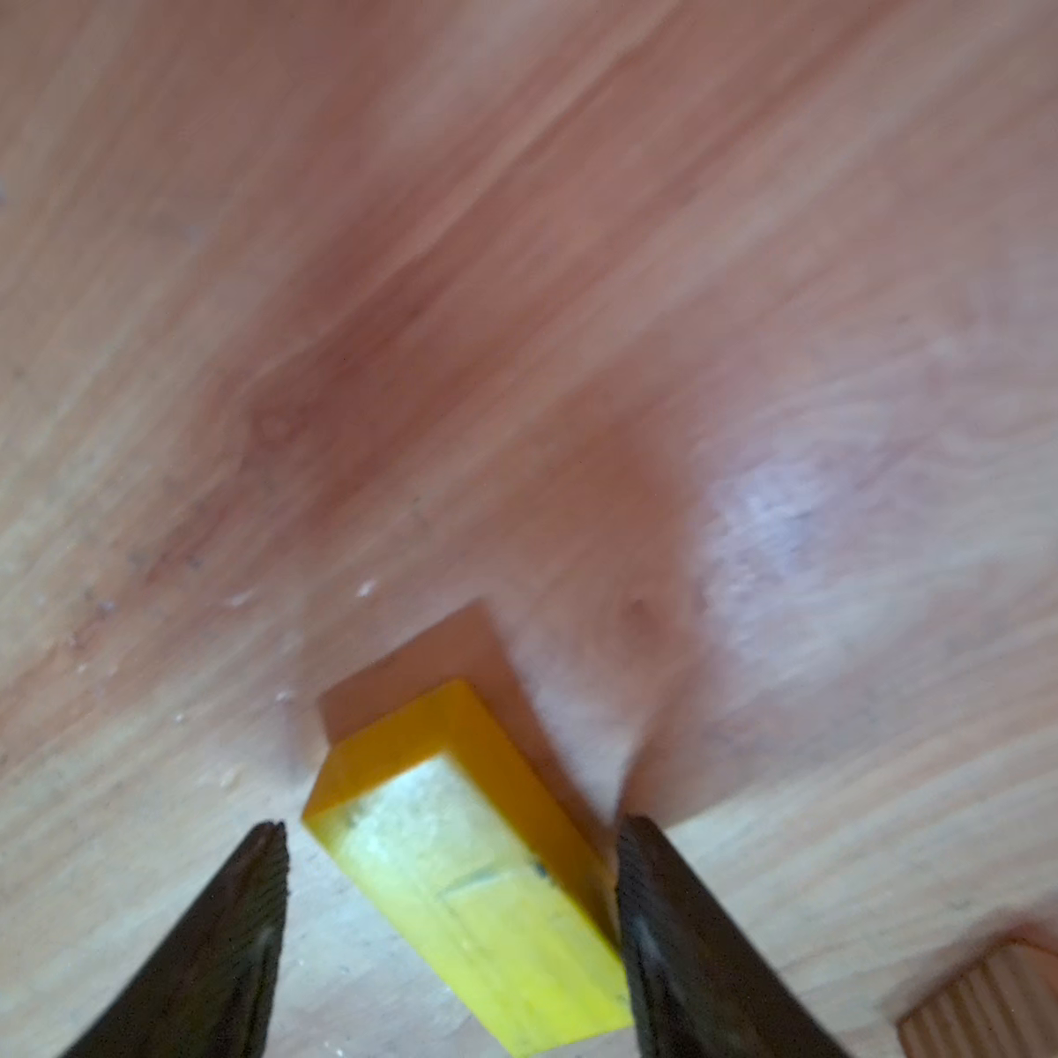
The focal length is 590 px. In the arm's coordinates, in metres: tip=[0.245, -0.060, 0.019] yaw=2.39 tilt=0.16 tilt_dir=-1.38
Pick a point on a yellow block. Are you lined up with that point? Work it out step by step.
Yellow block: at (434, 817)
Spot straight below the gripper: (460, 854)
Offset right in the image ≈ -0.003 m
Offset up in the image ≈ 0.012 m
Image right, in the arm's axes = (cos(yaw), sin(yaw)) = (cos(2.39), sin(2.39)) = (-0.731, 0.683)
Image up, in the arm's axes = (-sin(yaw), cos(yaw)) = (-0.683, -0.731)
Move = offset right × image right + offset up × image up = -0.003 × (-0.731, 0.683) + 0.012 × (-0.683, -0.731) = (-0.006, -0.011) m
New position = tip + move = (0.245, -0.060) + (-0.006, -0.011) = (0.239, -0.071) m
Length of the move = √((-0.006)² + (-0.011)²) = 0.013 m
Lined up (within 0.02 m)? 0.013 < 0.02, so yes
